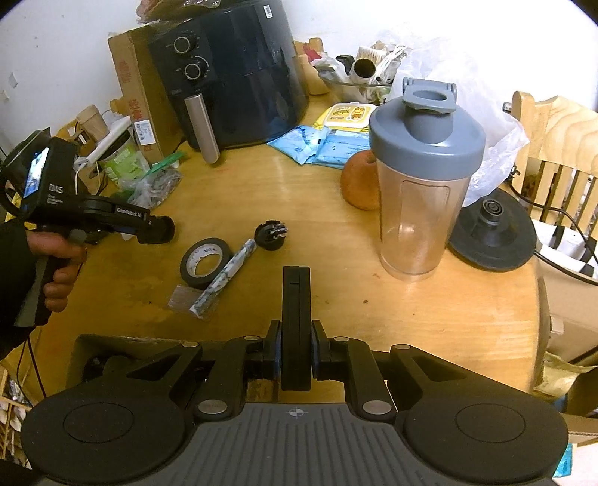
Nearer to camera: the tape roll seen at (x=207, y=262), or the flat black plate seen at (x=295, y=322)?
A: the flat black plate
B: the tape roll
A
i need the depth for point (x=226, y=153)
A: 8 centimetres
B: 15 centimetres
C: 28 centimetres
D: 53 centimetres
D
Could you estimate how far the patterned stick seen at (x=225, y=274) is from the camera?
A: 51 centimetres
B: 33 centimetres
B
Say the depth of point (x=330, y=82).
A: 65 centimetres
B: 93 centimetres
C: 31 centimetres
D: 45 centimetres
D
